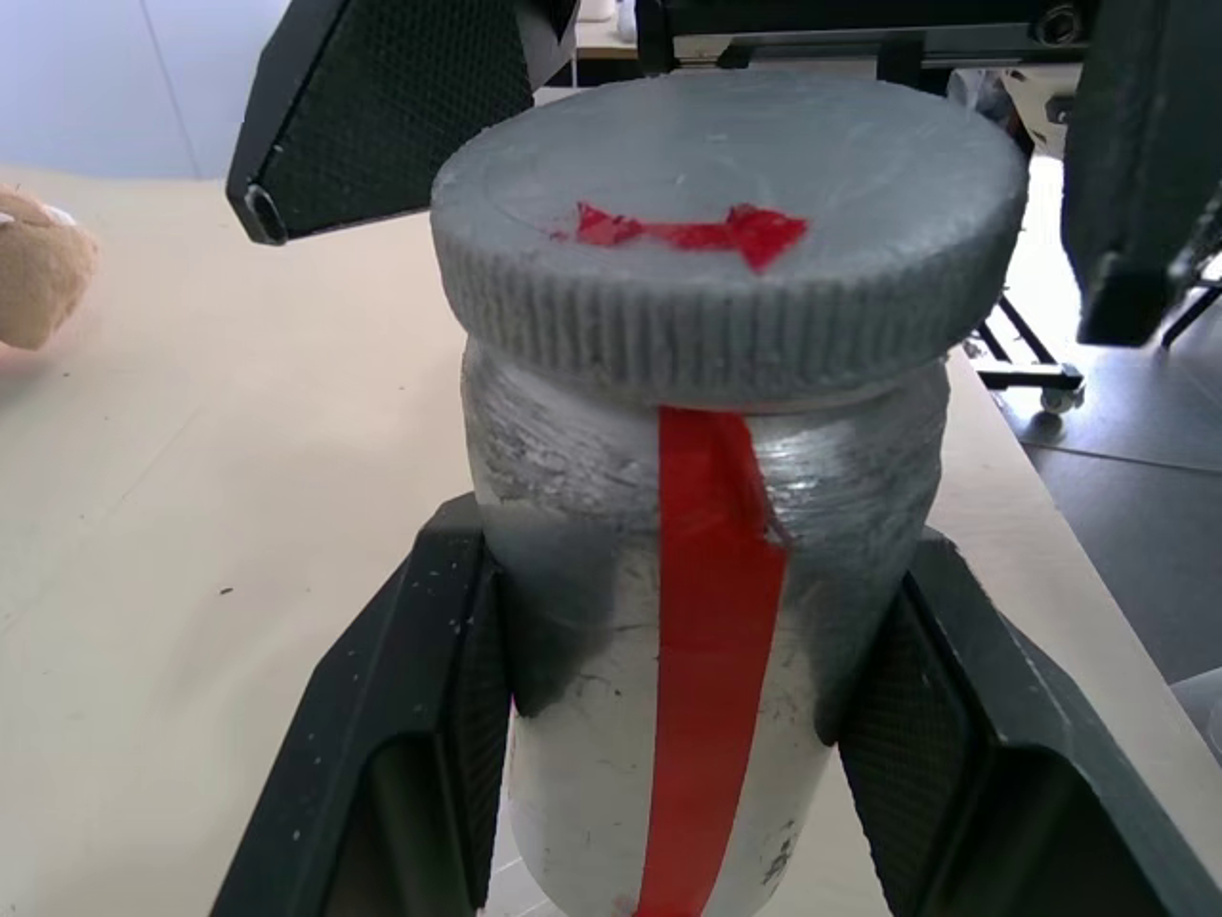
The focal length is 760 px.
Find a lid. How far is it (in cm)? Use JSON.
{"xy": [726, 230], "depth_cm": 5.4}
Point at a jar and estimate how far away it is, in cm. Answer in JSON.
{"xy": [695, 633], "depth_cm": 6.2}
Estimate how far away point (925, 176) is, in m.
0.06
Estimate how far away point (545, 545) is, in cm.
6.3
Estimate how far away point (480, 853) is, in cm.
6.9
